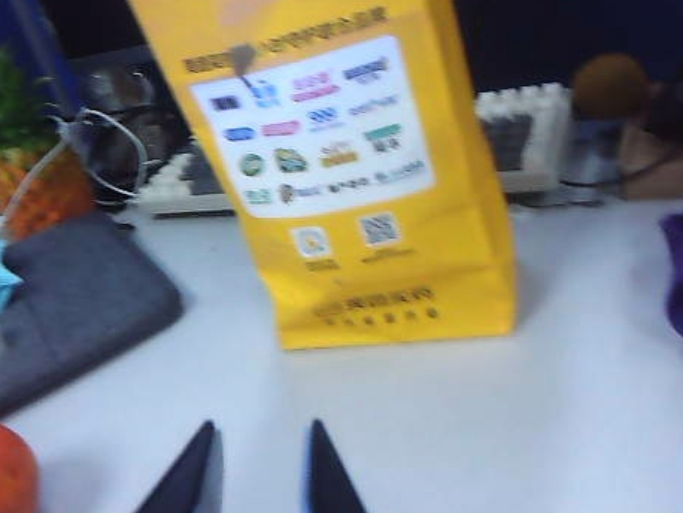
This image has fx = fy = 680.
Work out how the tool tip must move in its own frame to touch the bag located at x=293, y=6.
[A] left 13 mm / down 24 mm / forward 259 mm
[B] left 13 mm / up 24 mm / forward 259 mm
A
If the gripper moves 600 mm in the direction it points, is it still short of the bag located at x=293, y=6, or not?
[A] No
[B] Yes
A
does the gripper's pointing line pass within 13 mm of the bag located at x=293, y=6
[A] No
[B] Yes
A
